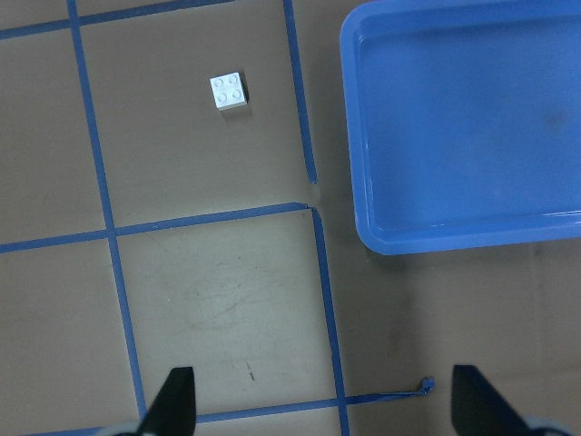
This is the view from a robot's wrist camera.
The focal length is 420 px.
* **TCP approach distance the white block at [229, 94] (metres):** 0.327
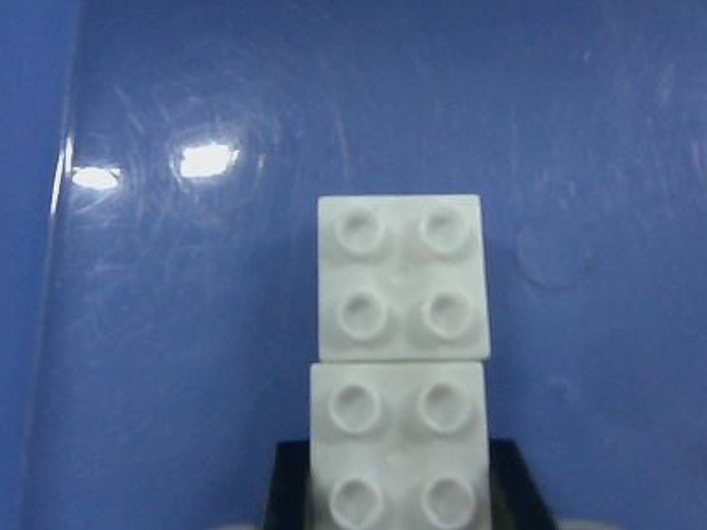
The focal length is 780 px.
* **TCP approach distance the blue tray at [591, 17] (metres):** 0.035
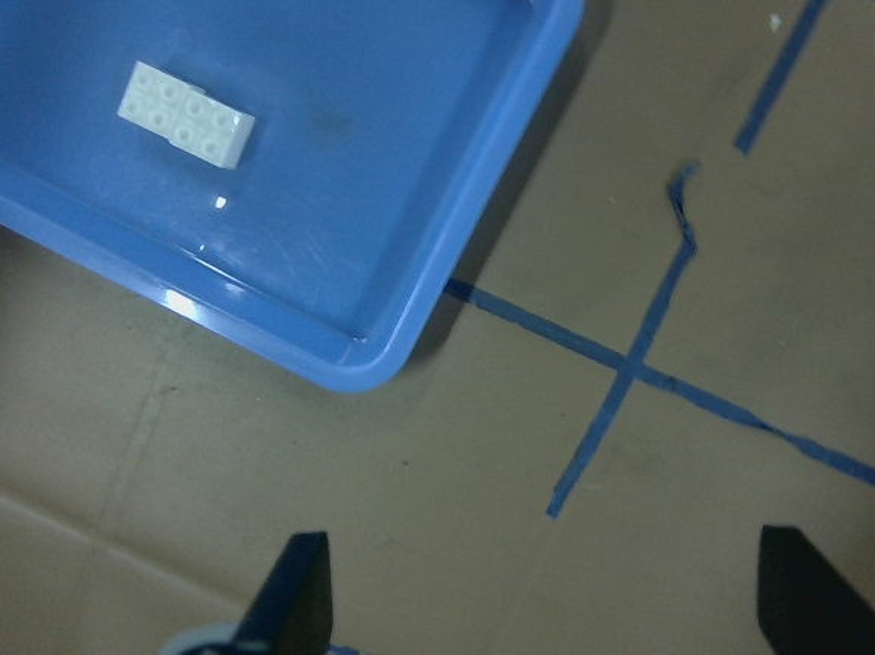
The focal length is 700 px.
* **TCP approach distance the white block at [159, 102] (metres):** 0.235
